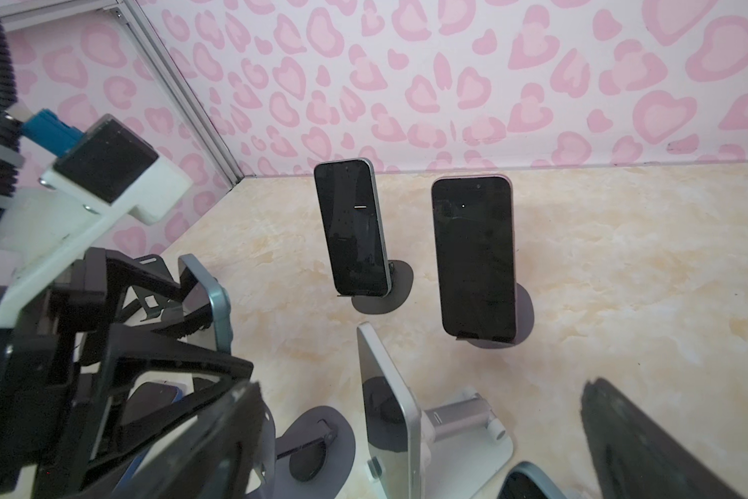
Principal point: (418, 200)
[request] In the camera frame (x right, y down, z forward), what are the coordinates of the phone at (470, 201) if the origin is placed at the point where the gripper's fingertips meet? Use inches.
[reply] [1.8, -2.2, 7.7]
